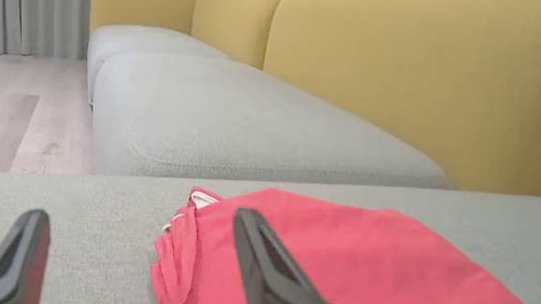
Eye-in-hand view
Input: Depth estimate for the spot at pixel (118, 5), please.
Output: 269.5cm.
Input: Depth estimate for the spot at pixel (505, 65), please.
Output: 85.5cm.
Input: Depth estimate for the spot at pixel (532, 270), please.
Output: 41.7cm.
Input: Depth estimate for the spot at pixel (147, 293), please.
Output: 27.5cm.
